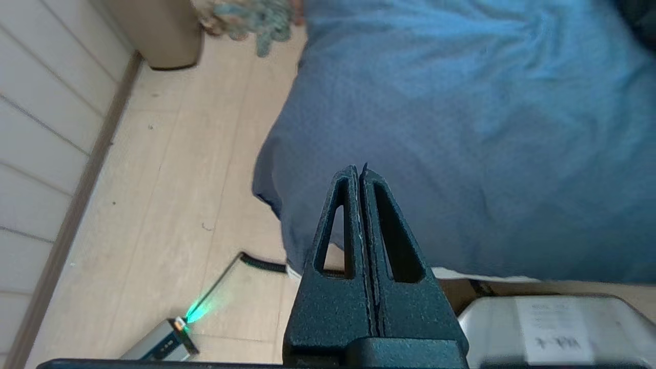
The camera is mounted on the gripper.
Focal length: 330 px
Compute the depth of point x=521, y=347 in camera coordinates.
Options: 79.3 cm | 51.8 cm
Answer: 51.8 cm
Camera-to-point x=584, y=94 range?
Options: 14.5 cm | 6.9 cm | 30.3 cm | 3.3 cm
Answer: 30.3 cm
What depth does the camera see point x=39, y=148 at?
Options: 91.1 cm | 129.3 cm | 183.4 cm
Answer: 91.1 cm
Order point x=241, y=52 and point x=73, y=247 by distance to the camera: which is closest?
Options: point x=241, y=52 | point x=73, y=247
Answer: point x=73, y=247
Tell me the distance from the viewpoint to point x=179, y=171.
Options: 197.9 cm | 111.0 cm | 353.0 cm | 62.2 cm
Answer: 111.0 cm
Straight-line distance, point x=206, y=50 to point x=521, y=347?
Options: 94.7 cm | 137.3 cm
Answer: 137.3 cm
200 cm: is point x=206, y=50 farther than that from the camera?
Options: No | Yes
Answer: No
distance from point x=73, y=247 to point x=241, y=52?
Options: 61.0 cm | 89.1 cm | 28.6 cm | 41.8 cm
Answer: 89.1 cm
